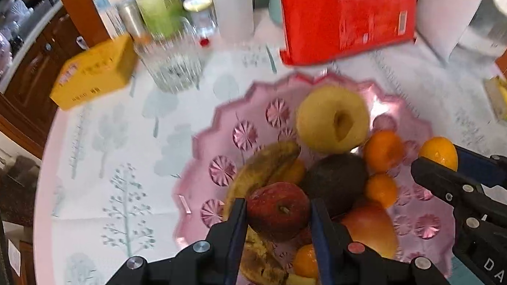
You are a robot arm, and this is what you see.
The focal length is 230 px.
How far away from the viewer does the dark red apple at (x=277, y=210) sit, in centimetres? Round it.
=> About 11 centimetres.
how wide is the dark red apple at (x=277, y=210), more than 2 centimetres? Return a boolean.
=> True
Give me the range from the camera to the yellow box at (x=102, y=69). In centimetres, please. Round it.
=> The yellow box at (x=102, y=69) sits about 27 centimetres away.
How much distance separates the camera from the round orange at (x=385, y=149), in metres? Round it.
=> The round orange at (x=385, y=149) sits about 0.20 metres away.
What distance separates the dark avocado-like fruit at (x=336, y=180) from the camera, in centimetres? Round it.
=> 20 centimetres.
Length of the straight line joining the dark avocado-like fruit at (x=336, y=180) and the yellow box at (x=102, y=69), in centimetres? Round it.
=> They're about 38 centimetres apart.
